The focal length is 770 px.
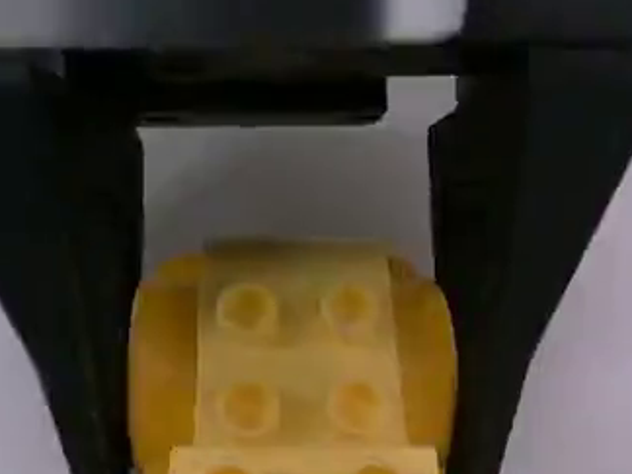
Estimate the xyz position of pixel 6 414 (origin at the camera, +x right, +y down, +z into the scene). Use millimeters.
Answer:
(-62, 36, 151)

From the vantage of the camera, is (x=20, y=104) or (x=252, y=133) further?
(x=252, y=133)

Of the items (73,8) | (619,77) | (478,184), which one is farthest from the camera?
(478,184)

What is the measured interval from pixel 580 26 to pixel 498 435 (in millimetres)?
64

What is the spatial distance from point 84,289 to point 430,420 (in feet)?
0.181

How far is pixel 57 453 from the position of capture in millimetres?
147

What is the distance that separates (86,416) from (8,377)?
0.048 m

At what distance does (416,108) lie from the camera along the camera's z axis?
0.660 feet

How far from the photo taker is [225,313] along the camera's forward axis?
104 millimetres

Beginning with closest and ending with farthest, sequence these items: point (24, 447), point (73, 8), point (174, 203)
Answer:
point (73, 8) < point (24, 447) < point (174, 203)

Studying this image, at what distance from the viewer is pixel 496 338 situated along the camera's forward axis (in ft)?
0.371

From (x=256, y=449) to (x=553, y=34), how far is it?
0.063m

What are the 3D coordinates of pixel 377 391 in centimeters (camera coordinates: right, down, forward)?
(0.8, 2.1, 10.2)

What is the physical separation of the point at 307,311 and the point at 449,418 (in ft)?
0.106

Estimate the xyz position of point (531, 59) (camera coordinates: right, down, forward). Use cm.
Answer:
(2.7, -2.2, 9.7)

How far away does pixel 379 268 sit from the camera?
11.2cm

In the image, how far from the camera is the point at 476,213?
0.118m

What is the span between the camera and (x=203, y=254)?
0.372 feet

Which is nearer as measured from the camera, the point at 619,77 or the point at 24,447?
the point at 619,77

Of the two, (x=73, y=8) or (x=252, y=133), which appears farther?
(x=252, y=133)

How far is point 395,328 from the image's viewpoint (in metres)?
0.109

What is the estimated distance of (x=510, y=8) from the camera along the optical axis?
0.097 meters
